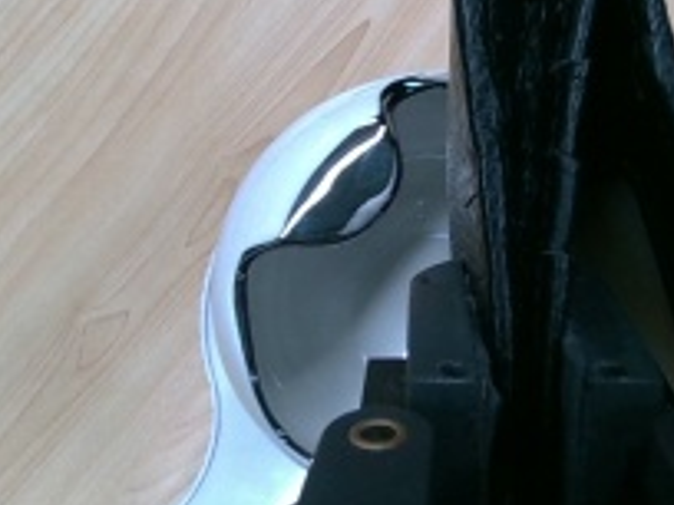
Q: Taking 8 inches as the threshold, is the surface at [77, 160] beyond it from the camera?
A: Yes
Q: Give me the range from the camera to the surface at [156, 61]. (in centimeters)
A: Estimated at 35.0 centimeters.
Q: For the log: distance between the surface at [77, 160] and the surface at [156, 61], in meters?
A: roughly 0.058 meters
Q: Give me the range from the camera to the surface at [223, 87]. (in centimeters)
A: Around 34.1 centimeters.
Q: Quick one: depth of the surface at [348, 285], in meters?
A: Depth: 0.283 meters.
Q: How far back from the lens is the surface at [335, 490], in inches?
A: Depth: 2.5 inches.
